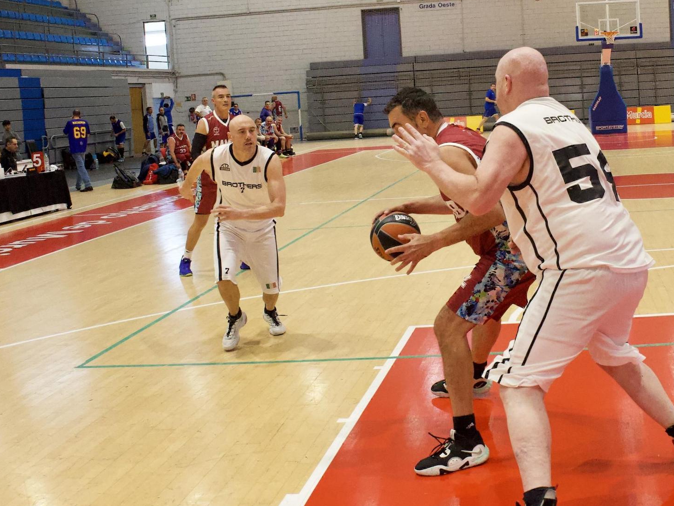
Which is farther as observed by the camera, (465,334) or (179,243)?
(179,243)

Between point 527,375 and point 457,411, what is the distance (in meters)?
0.90

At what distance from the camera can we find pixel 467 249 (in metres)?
9.31

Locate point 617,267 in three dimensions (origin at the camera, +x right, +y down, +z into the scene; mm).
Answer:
(1051, 53, 3126)

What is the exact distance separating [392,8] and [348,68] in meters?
2.71

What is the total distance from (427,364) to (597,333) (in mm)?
2164

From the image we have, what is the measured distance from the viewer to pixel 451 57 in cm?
3060

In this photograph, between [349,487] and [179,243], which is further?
[179,243]

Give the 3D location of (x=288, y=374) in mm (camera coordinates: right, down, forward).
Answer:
(-317, 795, 5563)

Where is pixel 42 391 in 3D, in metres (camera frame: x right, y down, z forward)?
(-1.93, 0.91, 5.62)

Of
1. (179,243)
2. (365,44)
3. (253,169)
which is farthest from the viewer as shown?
(365,44)

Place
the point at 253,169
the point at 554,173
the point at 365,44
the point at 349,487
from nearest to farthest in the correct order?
the point at 554,173, the point at 349,487, the point at 253,169, the point at 365,44

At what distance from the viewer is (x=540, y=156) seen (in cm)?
312

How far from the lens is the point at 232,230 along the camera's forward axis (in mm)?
6435

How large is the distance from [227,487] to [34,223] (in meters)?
11.5

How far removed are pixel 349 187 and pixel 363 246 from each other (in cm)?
615

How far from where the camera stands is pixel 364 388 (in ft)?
16.9

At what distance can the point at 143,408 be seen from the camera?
511 cm

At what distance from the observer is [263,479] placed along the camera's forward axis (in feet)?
13.1

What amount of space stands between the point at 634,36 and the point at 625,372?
27110mm

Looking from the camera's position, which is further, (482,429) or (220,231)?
(220,231)

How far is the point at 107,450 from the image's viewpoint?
453 centimetres

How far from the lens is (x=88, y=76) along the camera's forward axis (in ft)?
84.3
